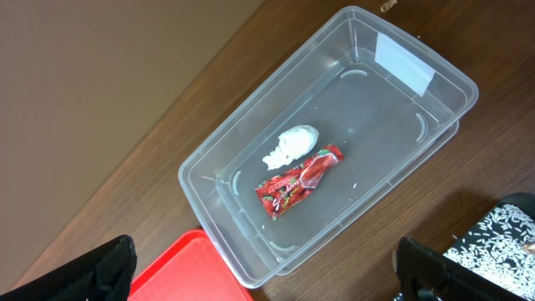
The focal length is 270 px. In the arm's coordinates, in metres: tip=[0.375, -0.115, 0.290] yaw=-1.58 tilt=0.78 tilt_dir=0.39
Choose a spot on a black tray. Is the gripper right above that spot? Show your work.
Black tray: at (521, 205)
Going straight down, the gripper lands at: (345, 232)
Error right in the picture ≈ 0.192 m
Error up in the picture ≈ 0.032 m
Picture right, in the arm's axes = (cos(yaw), sin(yaw)) = (cos(-1.58), sin(-1.58)) = (-0.009, -1.000)
Picture up, in the arm's axes = (-sin(yaw), cos(yaw)) = (1.000, -0.009)
Move = error right × picture right + error up × picture up = 0.192 × (-0.009, -1.000) + 0.032 × (1.000, -0.009) = (0.030, -0.192) m
New position = tip + move = (0.375, -0.115) + (0.030, -0.192) = (0.405, -0.307) m
Length of the move = √(0.030² + (-0.192)²) = 0.194 m
Lined up (within 0.02 m)? 0.194 ≥ 0.02, so no
